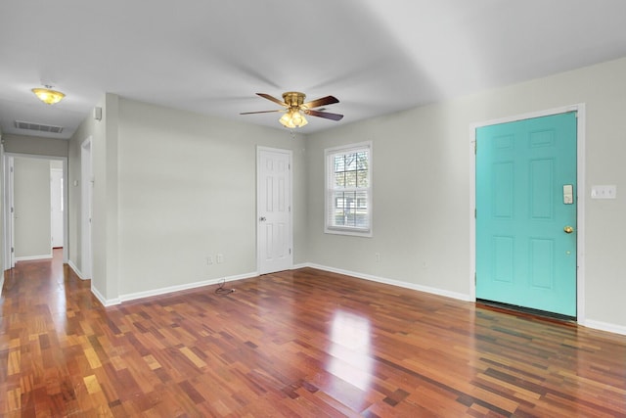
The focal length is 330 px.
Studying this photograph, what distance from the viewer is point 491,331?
308 centimetres

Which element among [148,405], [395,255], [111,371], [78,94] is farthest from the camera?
[395,255]

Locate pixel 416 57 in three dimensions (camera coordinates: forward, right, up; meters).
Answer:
(2.94, 0.92, 1.35)

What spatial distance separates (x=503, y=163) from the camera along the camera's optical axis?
12.2 feet

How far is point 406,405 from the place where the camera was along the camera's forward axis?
1956 millimetres

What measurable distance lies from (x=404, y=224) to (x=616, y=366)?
2.60m

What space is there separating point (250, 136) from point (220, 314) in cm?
292

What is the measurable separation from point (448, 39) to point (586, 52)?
1.32 meters

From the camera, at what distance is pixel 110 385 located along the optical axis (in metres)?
2.19

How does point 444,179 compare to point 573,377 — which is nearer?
point 573,377

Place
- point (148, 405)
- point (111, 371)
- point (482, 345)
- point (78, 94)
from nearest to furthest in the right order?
point (148, 405), point (111, 371), point (482, 345), point (78, 94)

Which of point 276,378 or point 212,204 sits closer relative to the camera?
point 276,378

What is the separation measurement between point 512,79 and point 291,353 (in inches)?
137

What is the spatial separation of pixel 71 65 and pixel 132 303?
2.63m

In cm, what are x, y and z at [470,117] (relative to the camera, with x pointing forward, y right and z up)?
(395, 189, 109)

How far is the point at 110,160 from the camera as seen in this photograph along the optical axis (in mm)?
3908

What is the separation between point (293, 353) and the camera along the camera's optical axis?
265 centimetres

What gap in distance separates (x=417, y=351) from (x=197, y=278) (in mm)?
3250

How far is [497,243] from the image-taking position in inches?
149

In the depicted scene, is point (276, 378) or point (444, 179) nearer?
point (276, 378)

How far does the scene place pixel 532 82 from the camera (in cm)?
348

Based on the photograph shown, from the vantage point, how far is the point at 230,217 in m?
5.12

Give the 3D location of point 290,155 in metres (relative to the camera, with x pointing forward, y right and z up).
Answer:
(5.96, -0.40, 0.97)
